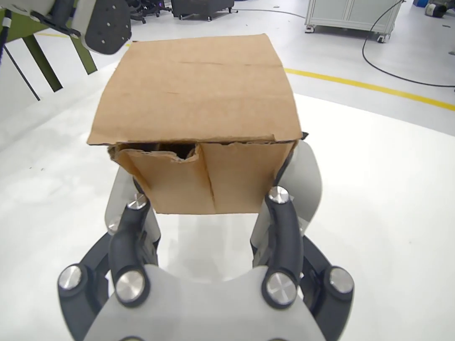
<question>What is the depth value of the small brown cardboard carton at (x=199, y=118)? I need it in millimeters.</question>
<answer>77 mm</answer>
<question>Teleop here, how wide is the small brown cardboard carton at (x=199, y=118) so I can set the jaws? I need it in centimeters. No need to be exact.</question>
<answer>8 cm</answer>
